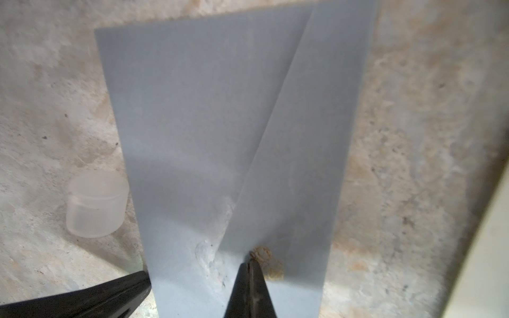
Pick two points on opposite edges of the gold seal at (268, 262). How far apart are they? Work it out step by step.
Real size: about 2.2 cm
Endpoints: (258, 246), (279, 280)
Size in pixels = sqrt((279 - 258)^2 + (280 - 246)^2) = 40 px
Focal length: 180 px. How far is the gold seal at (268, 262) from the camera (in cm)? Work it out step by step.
Depth = focal length * real size / size in pixels = 180 * 2.2 / 40 = 9.9 cm
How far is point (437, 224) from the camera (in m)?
0.070
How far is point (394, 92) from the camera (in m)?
0.061
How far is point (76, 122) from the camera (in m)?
0.102
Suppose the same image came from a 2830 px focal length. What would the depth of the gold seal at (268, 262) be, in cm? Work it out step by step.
Depth = focal length * real size / size in pixels = 2830 * 2.2 / 40 = 155.7 cm
